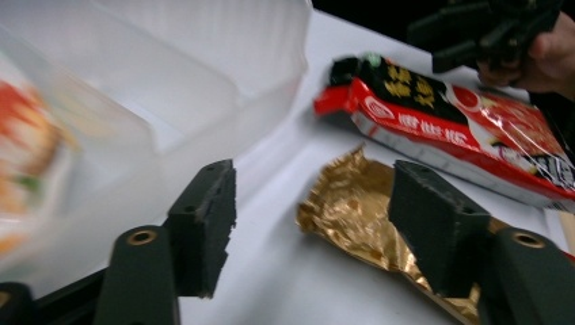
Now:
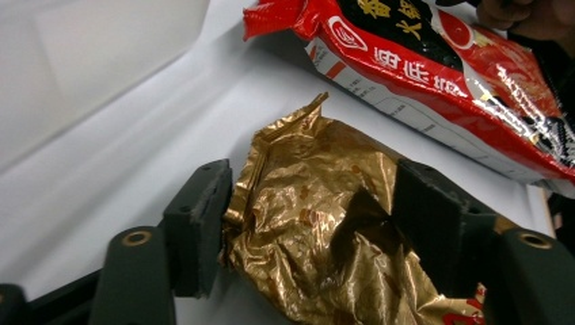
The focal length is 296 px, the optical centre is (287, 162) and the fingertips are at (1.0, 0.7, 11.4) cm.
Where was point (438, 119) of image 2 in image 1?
[450, 158]
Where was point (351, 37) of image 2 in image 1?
[382, 110]
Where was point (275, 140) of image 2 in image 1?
[335, 172]
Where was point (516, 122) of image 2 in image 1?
[514, 158]
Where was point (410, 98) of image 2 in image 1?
[426, 145]
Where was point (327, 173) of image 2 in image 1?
[366, 184]
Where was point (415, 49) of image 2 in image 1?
[429, 114]
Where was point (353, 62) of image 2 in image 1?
[383, 125]
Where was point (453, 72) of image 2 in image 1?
[460, 126]
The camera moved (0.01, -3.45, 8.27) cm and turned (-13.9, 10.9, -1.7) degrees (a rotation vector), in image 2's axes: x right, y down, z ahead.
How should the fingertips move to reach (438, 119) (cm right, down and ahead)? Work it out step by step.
In image 1: (450, 158)
Lens distortion: small
Corrected for the turn = (450, 158) rotated by (13.9, -10.9, 1.7) degrees = (387, 92)
Disparity in x = 387 - 438 = -51 px
Pixels from centre = 387 - 287 = 100 px
Depth = (focal length · move right - pixels from centre · move ahead) / disparity = (296 · 0.01 - 100 · 8.27) / (-51) = (2.96 - 827) / (-51) = -824.04 / (-51) = 16.2 cm
Right of the camera = (x - centre x) · depth / focal length = (438 - 287) · 16.2 / 296 = 8.3 cm
Down from the camera = (y - centre y) · depth / focal length = (119 - 162) · 16.2 / 296 = -2.4 cm
Offset = (right, down, depth) - fingertips = (8.3, -2.4, 16.2) - (1.0, 0.7, 11.4) = (7.3, -3.1, 4.8) cm
If I closed now, would that point be between the fingertips? no
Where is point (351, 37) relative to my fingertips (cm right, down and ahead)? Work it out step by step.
In image 1: (382, 110)
Lens distortion: small
Corrected for the turn = (382, 110) rotated by (13.9, -10.9, 1.7) degrees = (330, 37)
Disparity in x = 330 - 351 = -21 px
Pixels from centre = 330 - 287 = 43 px
Depth = (focal length · move right - pixels from centre · move ahead) / disparity = (296 · 0.01 - 43 · 8.27) / (-21) = (2.96 - 355.61) / (-21) = -352.65 / (-21) = 16.8 cm
Right of the camera = (x - centre x) · depth / focal length = (351 - 287) · 16.8 / 296 = 3.6 cm
Down from the camera = (y - centre y) · depth / focal length = (37 - 162) · 16.8 / 296 = -7.1 cm
Offset = (right, down, depth) - fingertips = (3.6, -7.1, 16.8) - (1.0, 0.7, 11.4) = (2.6, -7.8, 5.4) cm
If I closed now, would that point be between the fingertips? no
